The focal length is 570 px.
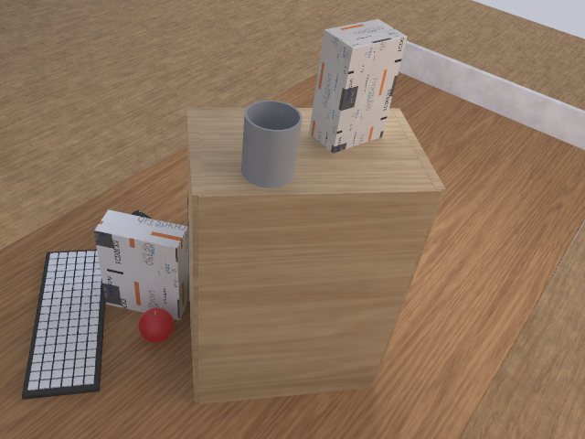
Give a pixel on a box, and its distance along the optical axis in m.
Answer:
(356,83), 0.759 m

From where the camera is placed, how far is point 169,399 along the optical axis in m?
1.045

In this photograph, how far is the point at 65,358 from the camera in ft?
3.498

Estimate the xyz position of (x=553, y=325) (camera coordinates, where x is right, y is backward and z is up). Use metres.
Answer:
(1.057, -2.317, -0.428)

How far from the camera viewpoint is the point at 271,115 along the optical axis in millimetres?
754

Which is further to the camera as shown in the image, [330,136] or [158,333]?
[158,333]

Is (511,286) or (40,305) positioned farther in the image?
(511,286)

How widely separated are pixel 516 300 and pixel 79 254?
0.997m

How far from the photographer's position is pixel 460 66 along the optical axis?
1976 mm

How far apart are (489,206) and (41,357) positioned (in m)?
1.172

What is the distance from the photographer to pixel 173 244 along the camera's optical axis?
41.13 inches

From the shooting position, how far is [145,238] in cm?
104.9

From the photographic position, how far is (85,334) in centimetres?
111.0

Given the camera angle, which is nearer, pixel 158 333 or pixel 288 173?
pixel 288 173

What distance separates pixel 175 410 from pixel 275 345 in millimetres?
237

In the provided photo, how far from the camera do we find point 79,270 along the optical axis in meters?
1.231

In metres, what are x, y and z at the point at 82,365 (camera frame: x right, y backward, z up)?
(-0.388, -1.059, -0.270)

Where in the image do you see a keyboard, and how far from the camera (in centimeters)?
(67,327), 111.6 centimeters

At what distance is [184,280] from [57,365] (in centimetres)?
27.7

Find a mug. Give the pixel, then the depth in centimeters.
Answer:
[269,145], 70.3 centimeters
